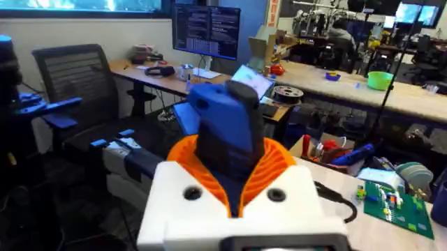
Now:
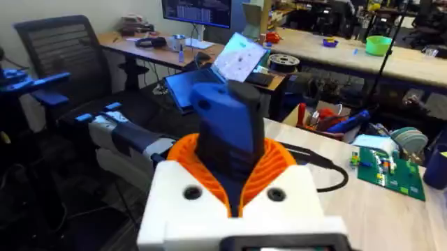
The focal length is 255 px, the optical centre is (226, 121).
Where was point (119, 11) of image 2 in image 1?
[130, 41]
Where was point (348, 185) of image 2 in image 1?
[356, 219]
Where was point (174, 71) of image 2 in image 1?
[181, 99]
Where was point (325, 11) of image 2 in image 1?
[328, 46]
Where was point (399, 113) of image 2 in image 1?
[402, 147]
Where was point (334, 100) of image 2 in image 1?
[338, 133]
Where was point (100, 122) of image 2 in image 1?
[113, 148]
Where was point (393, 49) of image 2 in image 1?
[394, 85]
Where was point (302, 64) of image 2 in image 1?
[305, 96]
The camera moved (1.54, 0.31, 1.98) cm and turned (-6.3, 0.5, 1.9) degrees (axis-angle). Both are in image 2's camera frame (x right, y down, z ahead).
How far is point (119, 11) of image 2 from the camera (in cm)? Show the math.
Same point in image 1: (130, 41)
Lens distortion: small
Without the rotation = (130, 41) rotated by (6.3, -0.5, -1.9) degrees = (120, 12)
Parallax in x = 120 − 119 = 1 px, too small to triangulate
Estimated depth ≈ 239.9 cm
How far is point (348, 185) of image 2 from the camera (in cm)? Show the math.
Same point in image 1: (356, 219)
Lens distortion: small
Without the rotation = (356, 219) rotated by (6.3, -0.5, -1.9) degrees = (351, 184)
Parallax in x = 351 − 348 = 3 px, too small to triangulate
Estimated depth ≈ 68.9 cm
